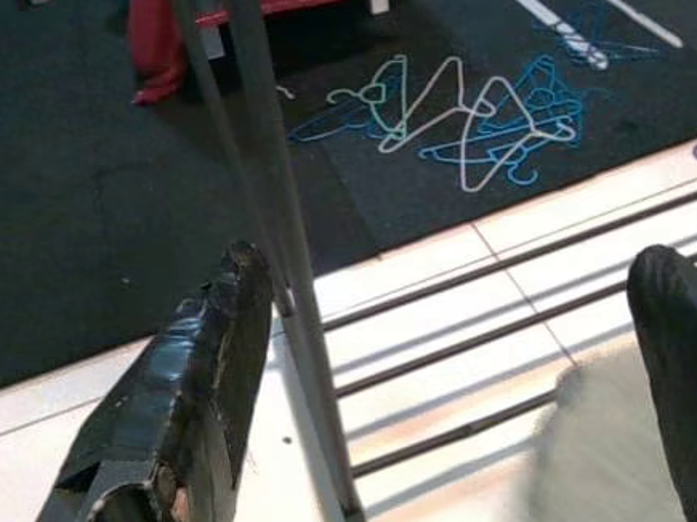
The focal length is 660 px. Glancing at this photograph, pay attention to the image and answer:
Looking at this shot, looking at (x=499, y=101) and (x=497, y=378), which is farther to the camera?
(x=499, y=101)

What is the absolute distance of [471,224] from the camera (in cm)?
113.5

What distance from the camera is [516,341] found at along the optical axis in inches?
37.87

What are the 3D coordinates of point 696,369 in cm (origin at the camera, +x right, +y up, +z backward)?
(4.4, -1.4, -8.2)

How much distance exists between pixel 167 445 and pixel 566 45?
1579 mm

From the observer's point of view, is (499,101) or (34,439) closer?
(34,439)

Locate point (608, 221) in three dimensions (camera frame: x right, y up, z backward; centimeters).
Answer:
(44.4, 6.7, -109.7)

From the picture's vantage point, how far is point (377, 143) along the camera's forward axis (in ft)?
4.266

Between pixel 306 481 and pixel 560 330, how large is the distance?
41.8 centimetres

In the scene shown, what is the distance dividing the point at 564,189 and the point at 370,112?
17.41 inches

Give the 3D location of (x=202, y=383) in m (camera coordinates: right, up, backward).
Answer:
(-0.016, -0.014, -0.076)

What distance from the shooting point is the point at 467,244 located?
110.6 centimetres

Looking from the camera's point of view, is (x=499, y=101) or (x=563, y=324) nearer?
(x=563, y=324)

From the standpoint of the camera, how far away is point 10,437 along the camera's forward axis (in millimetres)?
968

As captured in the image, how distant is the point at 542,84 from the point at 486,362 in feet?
2.344

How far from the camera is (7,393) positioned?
1.018 metres

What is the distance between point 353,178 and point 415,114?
0.226 metres

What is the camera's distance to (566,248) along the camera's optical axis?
1075 millimetres

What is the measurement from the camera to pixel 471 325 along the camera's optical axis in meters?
0.997

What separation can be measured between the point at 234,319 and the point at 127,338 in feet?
3.379

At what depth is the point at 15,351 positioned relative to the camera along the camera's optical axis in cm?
106.4
